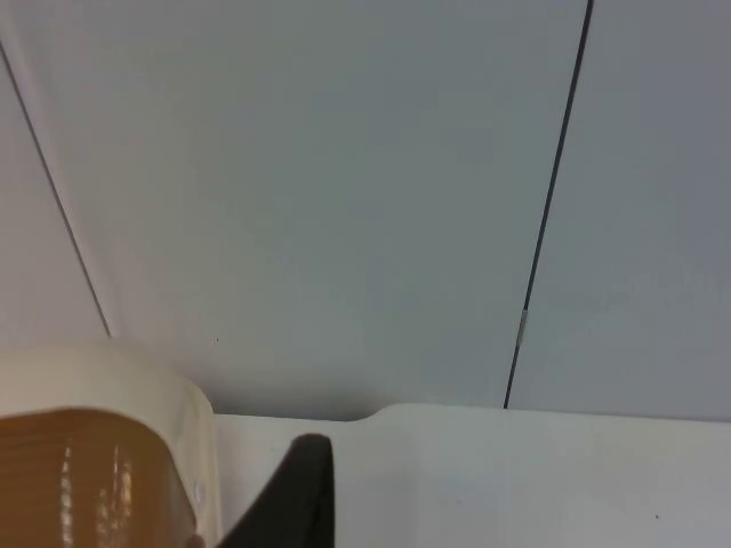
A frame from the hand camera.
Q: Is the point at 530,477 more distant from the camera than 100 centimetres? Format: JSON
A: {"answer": false}
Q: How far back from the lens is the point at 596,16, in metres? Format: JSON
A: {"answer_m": 0.433}
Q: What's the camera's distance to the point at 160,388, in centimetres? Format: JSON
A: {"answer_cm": 46.3}
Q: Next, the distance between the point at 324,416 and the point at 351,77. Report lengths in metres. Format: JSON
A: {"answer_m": 0.398}
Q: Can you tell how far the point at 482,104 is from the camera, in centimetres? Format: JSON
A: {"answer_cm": 48.1}
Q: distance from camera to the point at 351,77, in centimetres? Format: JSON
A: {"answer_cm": 47.6}
